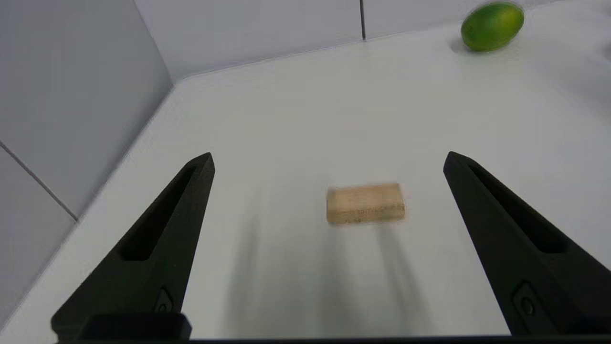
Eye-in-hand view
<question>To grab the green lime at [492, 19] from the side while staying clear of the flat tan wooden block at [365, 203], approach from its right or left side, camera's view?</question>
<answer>Right.</answer>
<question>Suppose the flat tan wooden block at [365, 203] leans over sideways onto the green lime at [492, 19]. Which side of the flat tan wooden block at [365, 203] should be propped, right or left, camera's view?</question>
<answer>Right.</answer>
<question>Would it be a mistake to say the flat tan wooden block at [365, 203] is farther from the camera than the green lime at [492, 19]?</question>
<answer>Yes.</answer>
